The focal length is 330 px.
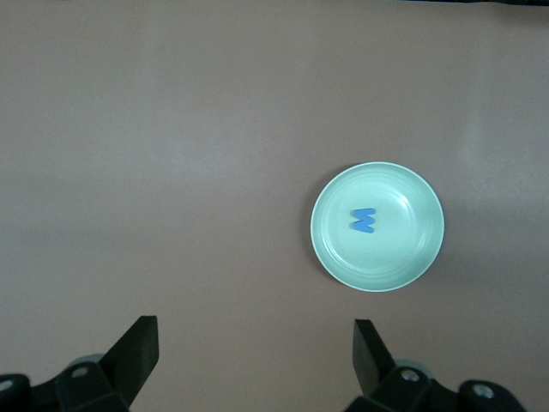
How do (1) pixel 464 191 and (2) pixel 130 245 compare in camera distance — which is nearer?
(1) pixel 464 191

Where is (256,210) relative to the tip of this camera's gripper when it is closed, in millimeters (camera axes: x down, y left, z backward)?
(-61, 23, -379)

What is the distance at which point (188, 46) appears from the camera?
1.741 ft

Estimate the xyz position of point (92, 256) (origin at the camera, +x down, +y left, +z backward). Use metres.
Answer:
(0.080, 0.320, -0.570)

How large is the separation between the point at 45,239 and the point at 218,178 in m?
0.326

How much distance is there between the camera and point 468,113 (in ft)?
1.662

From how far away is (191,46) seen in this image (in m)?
0.530

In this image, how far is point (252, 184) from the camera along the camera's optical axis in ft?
1.772

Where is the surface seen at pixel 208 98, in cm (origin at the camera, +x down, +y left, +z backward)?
(-17.9, 11.1, -53.4)

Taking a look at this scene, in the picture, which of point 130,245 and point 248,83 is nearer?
point 248,83

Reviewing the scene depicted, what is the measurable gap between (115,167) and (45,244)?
0.188m

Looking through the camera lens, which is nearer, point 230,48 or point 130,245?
point 230,48

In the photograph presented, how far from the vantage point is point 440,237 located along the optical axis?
499 mm

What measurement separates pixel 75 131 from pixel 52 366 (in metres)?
0.419

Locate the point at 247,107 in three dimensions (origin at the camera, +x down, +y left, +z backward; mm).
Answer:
(-163, 48, -531)

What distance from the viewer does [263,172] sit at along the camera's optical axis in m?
0.537

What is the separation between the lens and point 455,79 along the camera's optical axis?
504mm

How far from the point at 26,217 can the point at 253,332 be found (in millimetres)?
442

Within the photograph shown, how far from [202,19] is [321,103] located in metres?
0.232

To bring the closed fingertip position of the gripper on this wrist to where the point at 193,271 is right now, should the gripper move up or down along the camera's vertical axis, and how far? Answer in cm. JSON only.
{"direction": "down", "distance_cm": 4.2}

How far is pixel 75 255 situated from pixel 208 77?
0.378 m

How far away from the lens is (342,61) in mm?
514

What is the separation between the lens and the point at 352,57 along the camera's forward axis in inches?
20.19

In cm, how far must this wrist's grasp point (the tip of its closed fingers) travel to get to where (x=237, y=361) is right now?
45.1

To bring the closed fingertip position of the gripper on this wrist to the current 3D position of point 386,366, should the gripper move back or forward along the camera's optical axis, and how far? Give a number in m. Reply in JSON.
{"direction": "back", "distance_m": 0.050}
